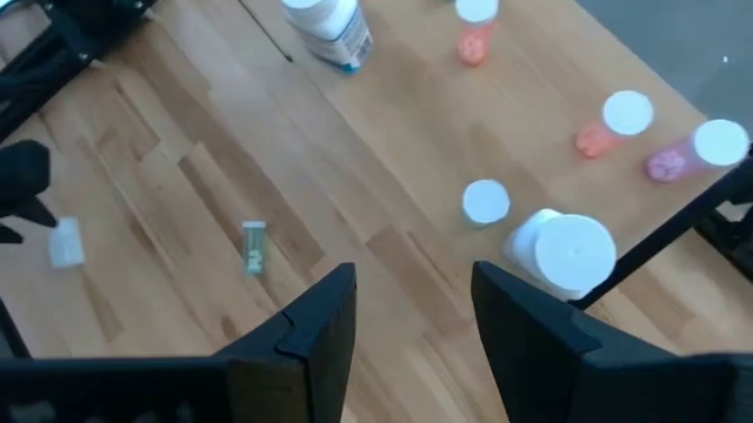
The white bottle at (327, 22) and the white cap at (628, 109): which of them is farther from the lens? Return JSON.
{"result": "white bottle"}

